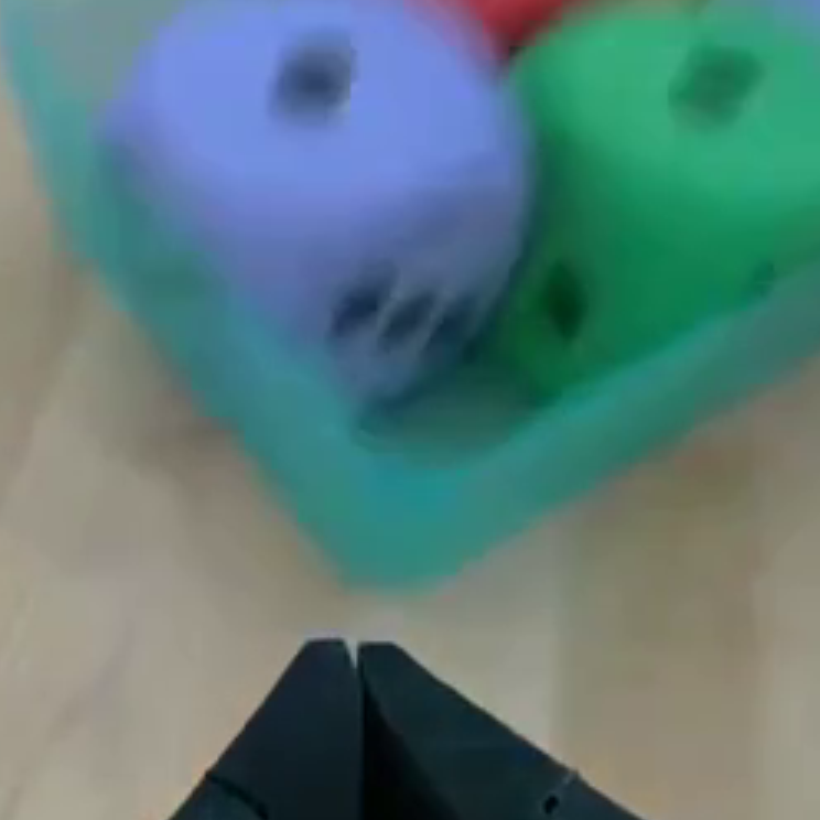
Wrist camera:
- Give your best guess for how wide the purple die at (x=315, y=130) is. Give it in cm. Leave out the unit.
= 9.5
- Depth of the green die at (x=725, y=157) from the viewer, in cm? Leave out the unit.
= 22.7
